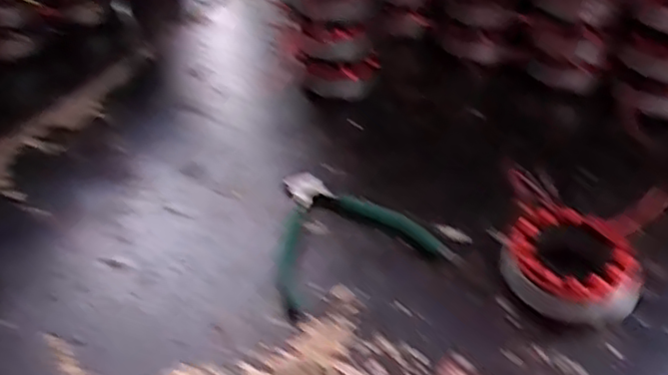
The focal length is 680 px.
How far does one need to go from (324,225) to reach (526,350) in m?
0.18

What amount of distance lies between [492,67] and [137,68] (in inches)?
15.52

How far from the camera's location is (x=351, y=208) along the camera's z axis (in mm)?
556

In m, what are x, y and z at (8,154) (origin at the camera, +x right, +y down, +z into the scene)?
(-0.301, -0.031, 0.623)

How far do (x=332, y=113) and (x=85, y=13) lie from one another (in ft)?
1.10

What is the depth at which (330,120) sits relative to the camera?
27.30 inches

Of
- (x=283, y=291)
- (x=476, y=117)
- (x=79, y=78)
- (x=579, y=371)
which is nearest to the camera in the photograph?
(x=579, y=371)

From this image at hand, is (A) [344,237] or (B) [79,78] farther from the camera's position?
(B) [79,78]

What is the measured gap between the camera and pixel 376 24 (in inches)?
30.13

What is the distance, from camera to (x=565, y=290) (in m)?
0.46

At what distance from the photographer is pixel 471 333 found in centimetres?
48.1

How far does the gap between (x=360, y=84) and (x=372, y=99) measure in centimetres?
2.0

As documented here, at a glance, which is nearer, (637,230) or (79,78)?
(637,230)

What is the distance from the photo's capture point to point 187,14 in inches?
32.03

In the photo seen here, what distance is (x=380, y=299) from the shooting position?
0.51m

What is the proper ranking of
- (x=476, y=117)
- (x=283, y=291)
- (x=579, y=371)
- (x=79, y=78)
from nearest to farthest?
(x=579, y=371) < (x=283, y=291) < (x=476, y=117) < (x=79, y=78)

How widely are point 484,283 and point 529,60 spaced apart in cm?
28.8

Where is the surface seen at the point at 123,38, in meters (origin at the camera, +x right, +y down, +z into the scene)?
(-0.264, -0.187, 0.843)

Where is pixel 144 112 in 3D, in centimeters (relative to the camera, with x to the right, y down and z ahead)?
(-21.3, -8.5, 75.5)

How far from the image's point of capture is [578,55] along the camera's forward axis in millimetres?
655

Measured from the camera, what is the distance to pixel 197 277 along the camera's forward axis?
1.729 ft

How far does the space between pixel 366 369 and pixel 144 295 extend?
0.590 feet

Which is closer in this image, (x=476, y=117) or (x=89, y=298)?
(x=89, y=298)
